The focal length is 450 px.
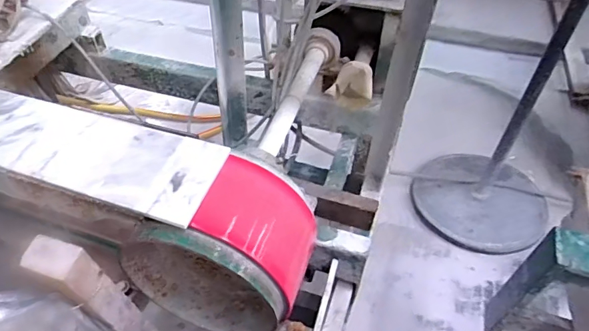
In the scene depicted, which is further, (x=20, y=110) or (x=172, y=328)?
(x=172, y=328)

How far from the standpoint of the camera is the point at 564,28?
3.870ft

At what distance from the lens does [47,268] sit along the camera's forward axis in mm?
534

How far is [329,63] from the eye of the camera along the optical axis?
1.117 metres

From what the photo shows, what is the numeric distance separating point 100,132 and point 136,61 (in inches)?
27.44

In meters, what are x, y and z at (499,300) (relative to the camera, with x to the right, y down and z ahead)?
(0.321, 0.217, 0.763)

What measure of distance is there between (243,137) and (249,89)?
7.07 inches

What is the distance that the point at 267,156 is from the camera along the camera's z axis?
31.30 inches

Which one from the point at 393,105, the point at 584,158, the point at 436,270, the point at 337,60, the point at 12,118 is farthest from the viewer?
the point at 584,158

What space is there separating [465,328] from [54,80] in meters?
1.632

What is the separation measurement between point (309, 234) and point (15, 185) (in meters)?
0.452

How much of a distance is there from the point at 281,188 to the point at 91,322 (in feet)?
1.127

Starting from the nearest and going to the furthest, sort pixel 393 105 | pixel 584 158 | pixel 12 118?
pixel 12 118 → pixel 393 105 → pixel 584 158

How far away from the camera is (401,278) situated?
1359 millimetres

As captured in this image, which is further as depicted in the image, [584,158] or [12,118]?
[584,158]

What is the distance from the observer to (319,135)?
146.9 centimetres

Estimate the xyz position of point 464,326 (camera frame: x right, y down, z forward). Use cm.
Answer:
(46.1, 44.7, 130.9)

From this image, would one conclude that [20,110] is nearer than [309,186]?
Yes

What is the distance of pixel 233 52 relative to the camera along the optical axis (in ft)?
3.327

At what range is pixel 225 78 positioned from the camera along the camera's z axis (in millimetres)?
1063

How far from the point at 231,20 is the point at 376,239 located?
78.5 centimetres

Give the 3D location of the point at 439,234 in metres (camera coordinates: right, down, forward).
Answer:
(0.454, 0.225, 1.518)

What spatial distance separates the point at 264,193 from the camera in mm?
662
